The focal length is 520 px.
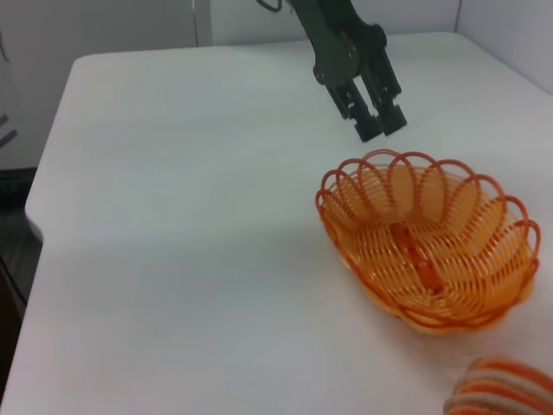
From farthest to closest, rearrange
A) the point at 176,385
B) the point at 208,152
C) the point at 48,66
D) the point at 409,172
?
the point at 48,66
the point at 208,152
the point at 409,172
the point at 176,385

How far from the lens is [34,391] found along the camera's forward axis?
0.993 ft

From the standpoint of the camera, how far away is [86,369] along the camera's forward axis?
1.031 ft

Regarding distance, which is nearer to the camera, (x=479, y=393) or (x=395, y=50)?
(x=479, y=393)

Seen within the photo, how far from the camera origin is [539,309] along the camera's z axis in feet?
1.149

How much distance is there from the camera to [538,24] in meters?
0.633

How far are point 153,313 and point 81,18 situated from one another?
0.826m

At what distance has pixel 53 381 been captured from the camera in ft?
1.009

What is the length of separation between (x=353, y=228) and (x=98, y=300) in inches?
7.49

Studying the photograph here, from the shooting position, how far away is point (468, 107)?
60.9cm

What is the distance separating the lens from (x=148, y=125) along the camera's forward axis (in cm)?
58.0

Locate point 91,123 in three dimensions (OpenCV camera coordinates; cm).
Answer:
(-21.2, -9.6, 58.6)

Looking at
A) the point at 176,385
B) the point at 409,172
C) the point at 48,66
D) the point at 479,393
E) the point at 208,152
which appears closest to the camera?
the point at 479,393

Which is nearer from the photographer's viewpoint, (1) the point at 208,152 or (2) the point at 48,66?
(1) the point at 208,152

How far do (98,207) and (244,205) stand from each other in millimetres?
125

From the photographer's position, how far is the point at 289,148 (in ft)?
1.757

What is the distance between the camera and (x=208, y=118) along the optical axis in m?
0.593

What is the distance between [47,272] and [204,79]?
1.249ft

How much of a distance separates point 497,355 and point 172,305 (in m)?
0.209

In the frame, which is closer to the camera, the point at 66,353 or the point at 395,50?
the point at 66,353

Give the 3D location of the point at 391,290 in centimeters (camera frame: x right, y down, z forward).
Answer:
(7.3, 5.4, 34.8)

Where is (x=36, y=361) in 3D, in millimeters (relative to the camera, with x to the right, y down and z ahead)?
(-148, 92, 319)

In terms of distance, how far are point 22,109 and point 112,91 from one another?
1.797 feet
